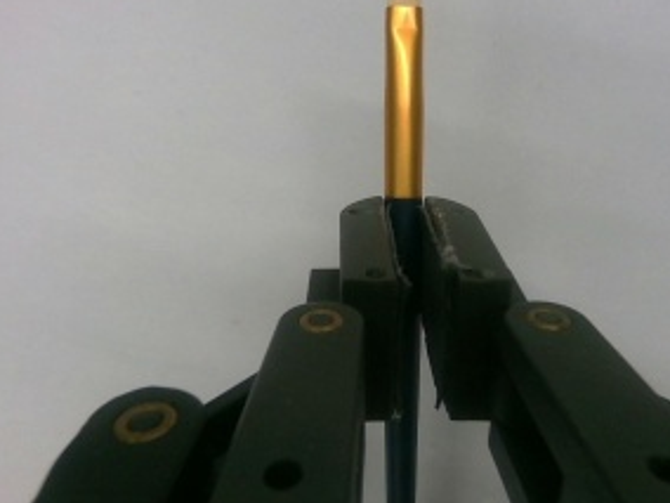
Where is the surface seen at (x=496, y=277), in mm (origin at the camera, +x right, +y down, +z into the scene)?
(24, 4, 75)

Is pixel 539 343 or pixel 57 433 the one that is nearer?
pixel 539 343

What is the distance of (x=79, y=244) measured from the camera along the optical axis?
0.15m

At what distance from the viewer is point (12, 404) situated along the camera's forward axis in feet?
0.51

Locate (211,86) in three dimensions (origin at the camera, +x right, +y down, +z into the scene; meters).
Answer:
(-0.035, -0.048, 0.150)

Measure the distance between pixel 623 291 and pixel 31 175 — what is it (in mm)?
171

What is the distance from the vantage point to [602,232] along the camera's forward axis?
130 mm

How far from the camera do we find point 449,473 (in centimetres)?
13.2

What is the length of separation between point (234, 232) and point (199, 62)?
2.00 inches

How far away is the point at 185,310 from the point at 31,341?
4.8cm

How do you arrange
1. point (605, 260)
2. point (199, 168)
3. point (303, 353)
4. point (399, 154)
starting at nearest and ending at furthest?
point (303, 353) → point (399, 154) → point (605, 260) → point (199, 168)

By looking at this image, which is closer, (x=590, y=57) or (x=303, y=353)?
(x=303, y=353)

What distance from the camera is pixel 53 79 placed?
159mm

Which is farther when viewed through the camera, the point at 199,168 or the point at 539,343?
the point at 199,168

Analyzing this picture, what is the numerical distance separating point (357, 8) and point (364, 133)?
0.04 meters

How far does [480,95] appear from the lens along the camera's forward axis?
13.7cm

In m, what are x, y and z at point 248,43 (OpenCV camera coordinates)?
(-0.024, -0.060, 0.149)

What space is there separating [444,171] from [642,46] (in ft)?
0.20

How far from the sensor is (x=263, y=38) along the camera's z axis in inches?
5.86

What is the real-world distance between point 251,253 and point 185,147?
0.120 feet

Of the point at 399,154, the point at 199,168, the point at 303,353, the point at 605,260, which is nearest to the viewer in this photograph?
the point at 303,353

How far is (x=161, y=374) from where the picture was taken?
147 mm

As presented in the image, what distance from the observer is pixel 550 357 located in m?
0.06
